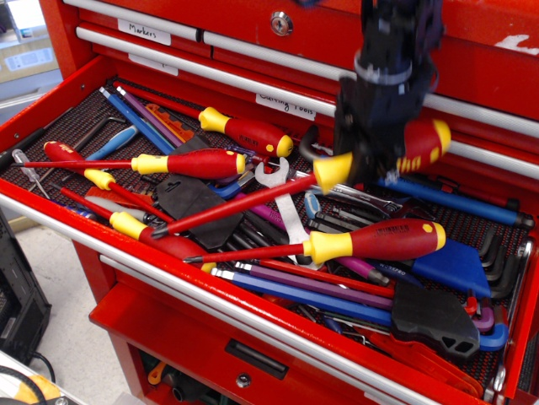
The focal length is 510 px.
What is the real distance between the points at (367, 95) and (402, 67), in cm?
3.2
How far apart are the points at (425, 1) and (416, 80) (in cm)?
7.1
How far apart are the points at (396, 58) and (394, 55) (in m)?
0.003
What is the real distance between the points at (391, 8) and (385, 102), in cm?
6.4
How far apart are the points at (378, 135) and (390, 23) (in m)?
0.081
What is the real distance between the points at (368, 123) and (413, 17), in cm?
8.0
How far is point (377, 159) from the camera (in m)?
0.384
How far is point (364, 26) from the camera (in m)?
0.348
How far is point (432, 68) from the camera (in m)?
0.360
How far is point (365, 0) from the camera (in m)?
0.327
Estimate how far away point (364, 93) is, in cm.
36.9
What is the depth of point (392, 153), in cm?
36.2
